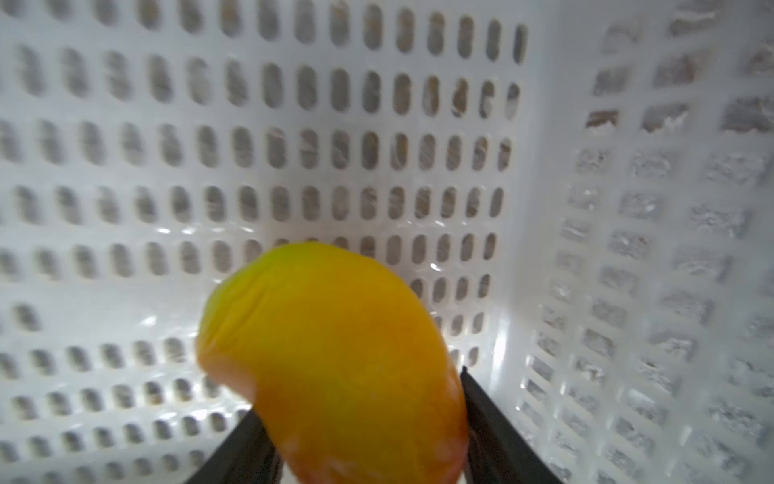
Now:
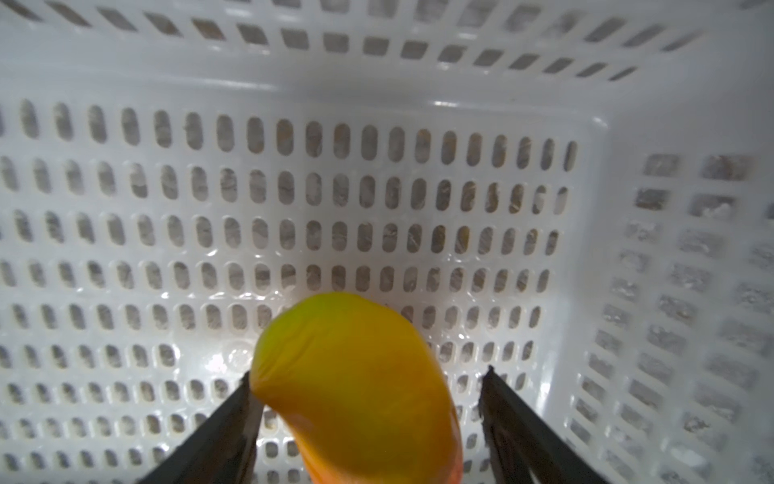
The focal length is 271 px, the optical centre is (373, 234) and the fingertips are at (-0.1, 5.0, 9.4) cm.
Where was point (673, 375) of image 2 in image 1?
[627, 316]
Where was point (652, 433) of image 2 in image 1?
[606, 383]
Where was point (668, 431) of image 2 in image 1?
[623, 379]
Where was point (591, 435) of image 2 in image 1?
[547, 394]
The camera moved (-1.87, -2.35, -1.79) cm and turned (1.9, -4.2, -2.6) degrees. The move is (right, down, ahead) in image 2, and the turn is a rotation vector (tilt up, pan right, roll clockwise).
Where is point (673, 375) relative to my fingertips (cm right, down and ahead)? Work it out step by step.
In image 1: (627, 316)
Lens distortion: small, but non-square pixels can throw off triangulation
Depth by eye ≈ 8.7 cm
Right of the camera ≈ 9.7 cm
Down from the camera ≈ 4.2 cm
From the fingertips = (right, down, depth) − fingertips = (9.7, 4.2, 8.7) − (-0.1, 5.0, 9.4) = (9.8, -0.8, -0.7) cm
Between the fingers? no
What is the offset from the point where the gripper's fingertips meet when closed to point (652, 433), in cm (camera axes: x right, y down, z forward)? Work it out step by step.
In image 1: (606, 383)
Lens distortion: small, but non-square pixels can throw off triangulation
Depth by eye ≈ 9.3 cm
Right of the camera ≈ 9.6 cm
Down from the camera ≈ 6.4 cm
From the fingertips = (right, down, depth) − fingertips = (9.6, 6.4, 9.3) − (-0.1, 5.0, 9.4) = (9.7, 1.4, -0.1) cm
Between the fingers? no
